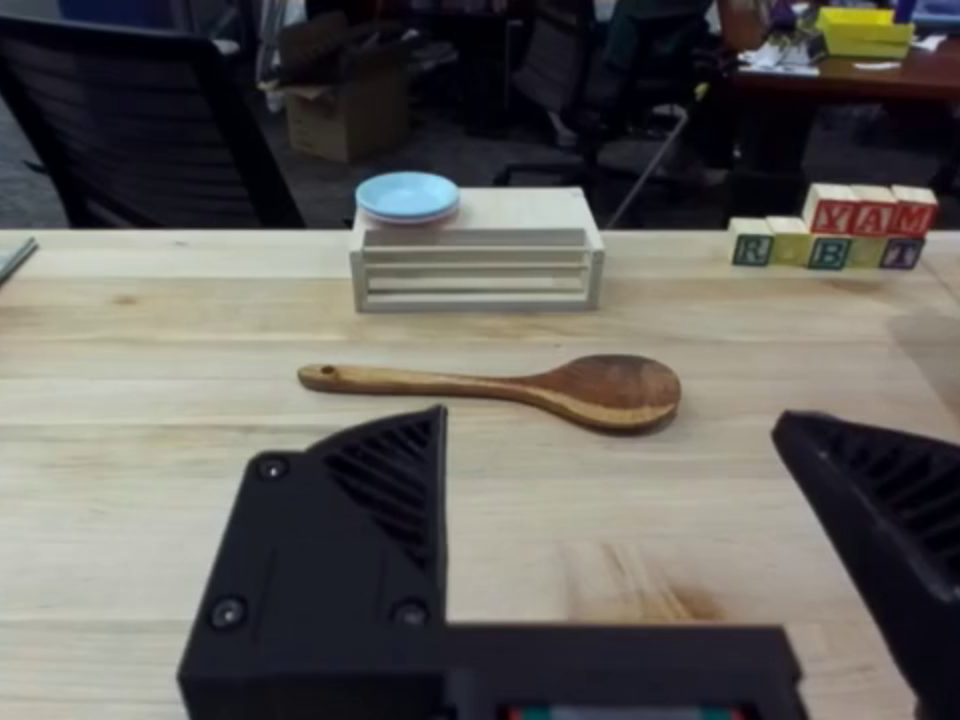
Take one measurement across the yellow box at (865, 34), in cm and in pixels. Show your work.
True span ≈ 18.3 cm
Endpoints: (823, 34), (913, 34)
Span in the image = 913 - 823 = 90 px
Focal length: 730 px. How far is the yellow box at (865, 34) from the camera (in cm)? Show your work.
Distance from the camera = focal length * true span / span in the image = 730 * 18.3 / 90 = 148.4 cm
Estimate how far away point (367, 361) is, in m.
0.499
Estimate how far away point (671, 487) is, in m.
0.404
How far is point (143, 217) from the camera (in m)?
1.105
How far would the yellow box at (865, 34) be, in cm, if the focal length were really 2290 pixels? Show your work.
Distance from the camera = focal length * true span / span in the image = 2290 * 18.3 / 90 = 465.6 cm
